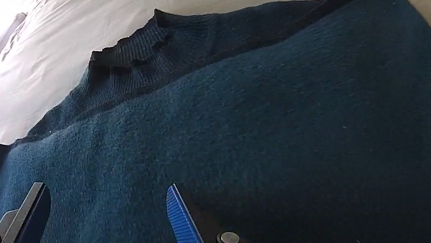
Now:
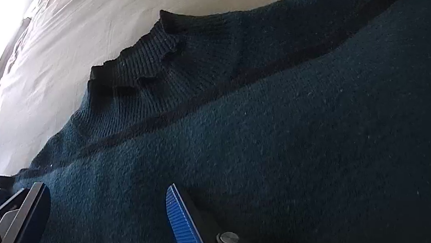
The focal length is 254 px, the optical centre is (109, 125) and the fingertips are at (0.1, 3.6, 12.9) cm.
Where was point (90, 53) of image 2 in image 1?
[89, 43]
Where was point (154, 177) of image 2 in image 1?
[138, 126]
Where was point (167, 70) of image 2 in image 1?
[155, 55]
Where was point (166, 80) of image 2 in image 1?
[154, 62]
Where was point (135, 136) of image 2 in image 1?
[127, 100]
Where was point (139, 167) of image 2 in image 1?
[128, 121]
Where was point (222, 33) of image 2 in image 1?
[201, 29]
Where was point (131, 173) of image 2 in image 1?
[121, 125]
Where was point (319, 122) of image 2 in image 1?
[265, 84]
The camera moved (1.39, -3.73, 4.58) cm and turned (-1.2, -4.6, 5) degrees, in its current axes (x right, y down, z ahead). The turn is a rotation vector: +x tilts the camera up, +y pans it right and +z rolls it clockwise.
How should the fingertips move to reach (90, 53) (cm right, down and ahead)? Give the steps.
Match in image 1: (89, 43)
Lens distortion: too large to triangulate
Depth ≈ 34.4 cm
Right of the camera ≈ -2.7 cm
Down from the camera ≈ -10.1 cm
Offset = (right, down, depth) − fingertips = (-2.7, -10.1, 34.4) − (0.1, 3.6, 12.9) = (-2.8, -13.7, 21.5) cm
Between the fingers? no
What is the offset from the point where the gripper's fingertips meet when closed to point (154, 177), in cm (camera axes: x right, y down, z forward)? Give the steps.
Match in image 1: (138, 126)
Lens distortion: small
Corrected for the turn = (138, 126) rotated by (1.2, 4.6, -5) degrees = (159, 117)
Shift in y = 117 − 177 = -60 px
Pixels from centre = 117 − 125 = -8 px
Depth = (focal length × move down − pixels from centre × move ahead) ÷ shift = (254 × (-3.73) − (-8) × 4.58) ÷ (-60) = (-947.42 − (-36.64)) ÷ (-60) = -910.78 ÷ (-60) = 15.2 cm
Right of the camera = (x − centre x) × depth ÷ focal length = (154 − 109) × 15.2 ÷ 254 = 2.7 cm
Down from the camera = (y − centre y) × depth ÷ focal length = (177 − 125) × 15.2 ÷ 254 = 3.1 cm
Offset = (right, down, depth) − fingertips = (2.7, 3.1, 15.2) − (0.1, 3.6, 12.9) = (2.6, -0.5, 2.3) cm
Between the fingers? no
